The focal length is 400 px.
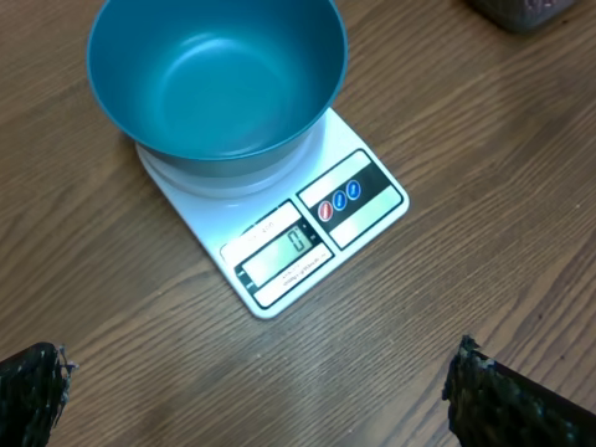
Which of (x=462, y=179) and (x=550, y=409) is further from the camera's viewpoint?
(x=462, y=179)

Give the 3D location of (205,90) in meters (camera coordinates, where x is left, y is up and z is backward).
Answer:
(0.073, 0.105, -0.311)

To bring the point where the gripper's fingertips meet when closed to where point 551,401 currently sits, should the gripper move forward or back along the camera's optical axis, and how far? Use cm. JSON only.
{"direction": "back", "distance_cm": 2.3}

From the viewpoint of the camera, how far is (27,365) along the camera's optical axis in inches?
3.06

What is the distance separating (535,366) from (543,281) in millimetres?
65

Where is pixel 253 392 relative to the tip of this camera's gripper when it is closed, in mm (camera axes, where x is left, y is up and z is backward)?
(21, -85, -186)

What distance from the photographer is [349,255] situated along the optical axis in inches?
12.06

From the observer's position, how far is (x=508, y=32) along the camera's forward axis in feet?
1.340

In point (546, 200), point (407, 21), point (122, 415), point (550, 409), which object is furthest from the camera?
point (407, 21)

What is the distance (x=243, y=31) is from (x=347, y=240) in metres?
0.186

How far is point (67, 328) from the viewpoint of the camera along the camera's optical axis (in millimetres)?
282

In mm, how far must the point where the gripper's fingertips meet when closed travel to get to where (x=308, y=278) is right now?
203

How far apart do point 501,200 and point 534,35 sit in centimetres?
18.5

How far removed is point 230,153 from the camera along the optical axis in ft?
0.975

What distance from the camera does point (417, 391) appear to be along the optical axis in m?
0.292

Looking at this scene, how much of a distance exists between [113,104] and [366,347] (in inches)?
9.53

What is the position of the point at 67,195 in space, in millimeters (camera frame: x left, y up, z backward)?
(190, 23, -316)

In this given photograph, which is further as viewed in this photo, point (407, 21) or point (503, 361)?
point (407, 21)

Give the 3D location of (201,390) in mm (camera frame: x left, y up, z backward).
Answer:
(68, -118, -278)

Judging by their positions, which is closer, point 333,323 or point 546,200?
point 333,323

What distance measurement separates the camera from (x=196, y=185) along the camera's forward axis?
0.285 metres

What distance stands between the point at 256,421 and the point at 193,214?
154 mm

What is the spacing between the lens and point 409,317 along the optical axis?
1.014 ft

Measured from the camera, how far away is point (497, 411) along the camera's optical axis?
0.082 meters

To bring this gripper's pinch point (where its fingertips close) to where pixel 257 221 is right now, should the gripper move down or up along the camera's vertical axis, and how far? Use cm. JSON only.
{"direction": "up", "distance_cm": 3.5}

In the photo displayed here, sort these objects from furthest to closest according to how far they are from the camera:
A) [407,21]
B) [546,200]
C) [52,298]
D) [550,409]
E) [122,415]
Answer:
[407,21] → [546,200] → [52,298] → [122,415] → [550,409]
